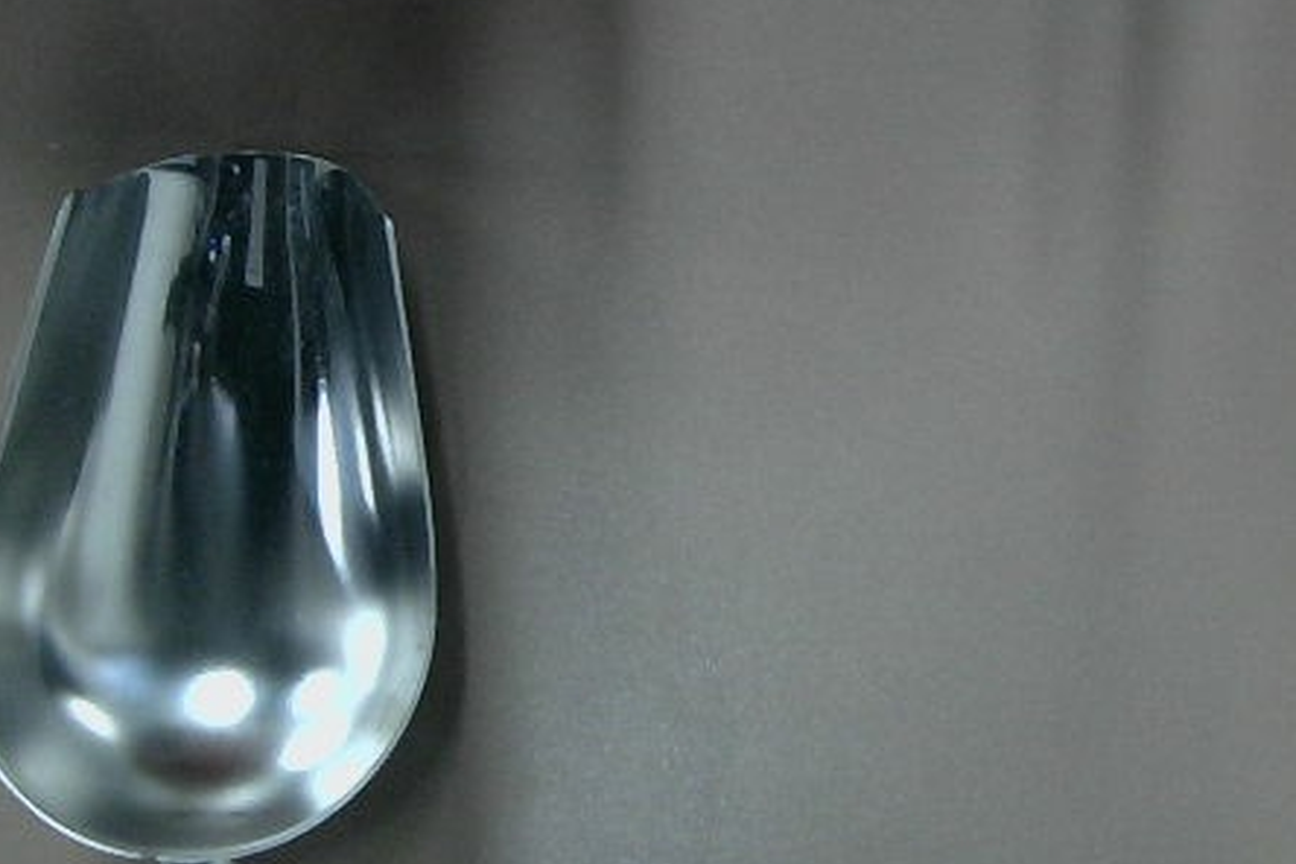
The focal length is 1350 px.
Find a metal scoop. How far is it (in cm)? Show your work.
Location: (199, 605)
Opposite edges: (139, 857), (309, 159)
Size in the image = √((309 − 139)² + (857 − 159)²) = 718 px
Actual size ≈ 15.4 cm
Distance from the camera = focal length × actual size ÷ size in the image = 1350 × 15.4 ÷ 718 = 29.0 cm
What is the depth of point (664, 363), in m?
0.32
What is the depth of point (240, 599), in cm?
29.6
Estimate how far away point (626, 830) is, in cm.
33.2
